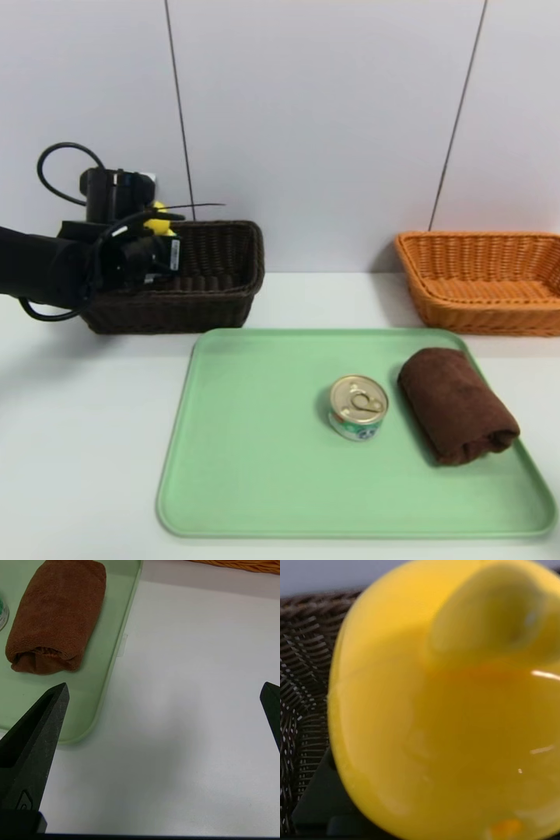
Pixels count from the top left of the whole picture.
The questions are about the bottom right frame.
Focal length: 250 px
How much is the distance from the spot at pixel (331, 625) to the spot at pixel (353, 589)? Use inches. Round it. Answer: 1
How much is the distance from the spot at pixel (292, 717) to the spot at pixel (286, 827)? Use inches. Round it. Answer: 3
How much is the distance from the spot at pixel (353, 583) to the spot at pixel (339, 615)? Use inches. Round it. Answer: 1
